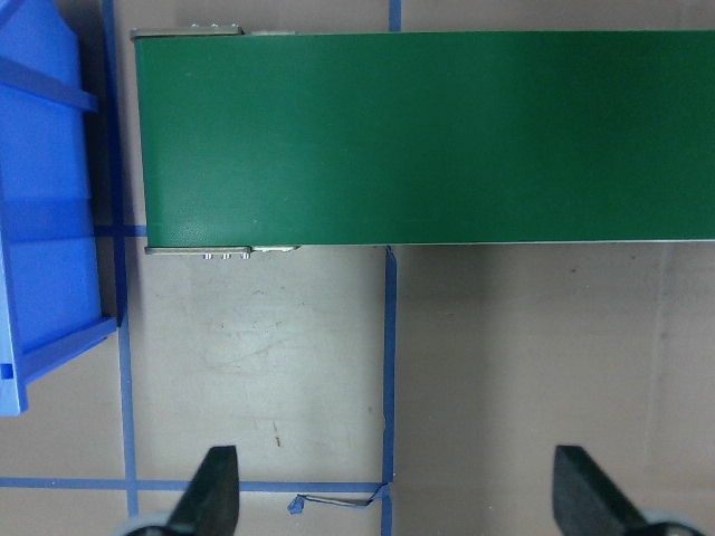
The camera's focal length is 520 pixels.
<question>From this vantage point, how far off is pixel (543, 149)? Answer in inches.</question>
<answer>15.0 inches</answer>
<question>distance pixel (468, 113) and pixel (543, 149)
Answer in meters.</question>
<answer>0.061 meters</answer>
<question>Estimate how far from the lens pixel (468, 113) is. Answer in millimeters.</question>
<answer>377 millimeters</answer>
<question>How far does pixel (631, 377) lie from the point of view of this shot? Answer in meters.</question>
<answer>0.472 meters</answer>
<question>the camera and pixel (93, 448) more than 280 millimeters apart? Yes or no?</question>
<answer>yes</answer>
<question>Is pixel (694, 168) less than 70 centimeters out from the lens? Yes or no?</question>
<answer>yes</answer>
